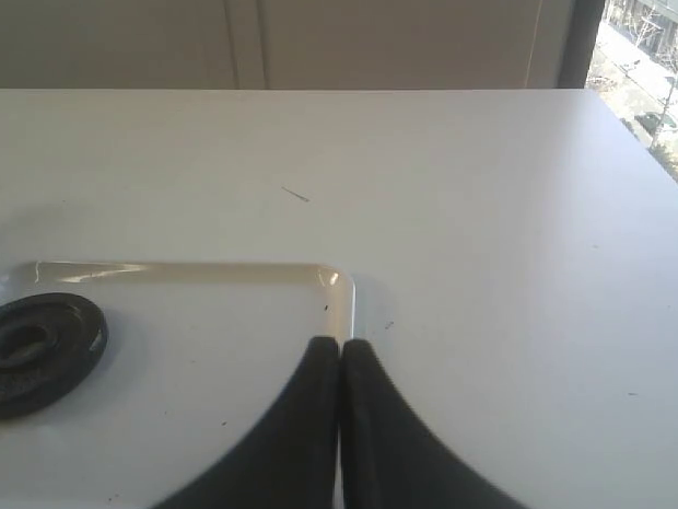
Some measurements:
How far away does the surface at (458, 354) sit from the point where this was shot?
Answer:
0.33 meters
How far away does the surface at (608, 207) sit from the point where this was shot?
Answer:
0.45 meters
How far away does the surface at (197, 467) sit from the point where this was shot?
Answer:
0.28 meters
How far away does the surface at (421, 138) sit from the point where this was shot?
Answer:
0.57 meters
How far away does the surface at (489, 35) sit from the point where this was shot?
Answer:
0.73 meters
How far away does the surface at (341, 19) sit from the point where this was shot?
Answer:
0.71 meters
